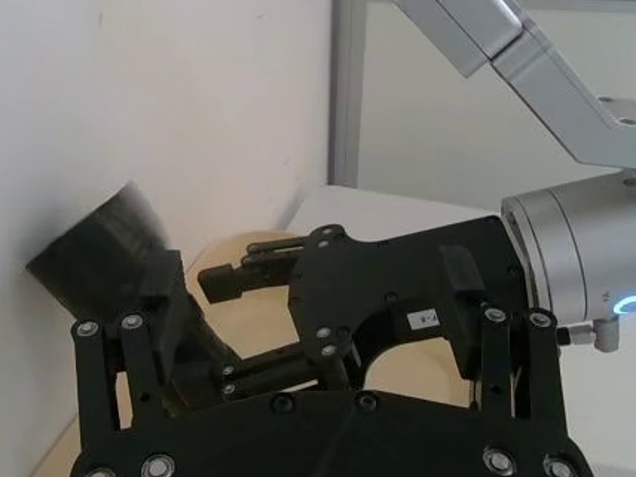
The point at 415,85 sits 828 millimetres from the camera.
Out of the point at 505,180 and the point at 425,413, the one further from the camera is the point at 505,180.
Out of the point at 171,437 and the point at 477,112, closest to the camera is the point at 171,437.
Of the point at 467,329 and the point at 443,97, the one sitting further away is the point at 443,97.
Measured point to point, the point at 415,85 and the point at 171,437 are 775 millimetres apart.
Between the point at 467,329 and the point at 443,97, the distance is 724 millimetres.
